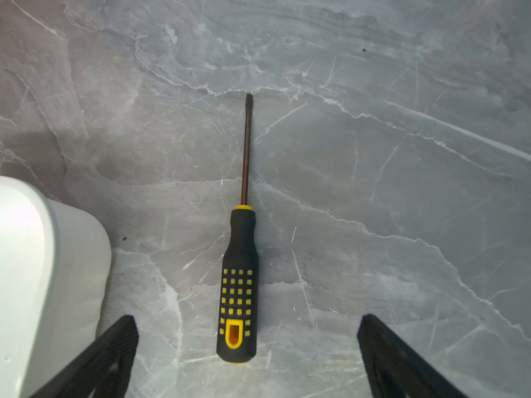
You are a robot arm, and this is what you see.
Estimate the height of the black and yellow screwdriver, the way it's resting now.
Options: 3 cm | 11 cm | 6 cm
3 cm
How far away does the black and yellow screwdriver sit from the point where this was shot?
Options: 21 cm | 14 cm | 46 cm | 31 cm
14 cm
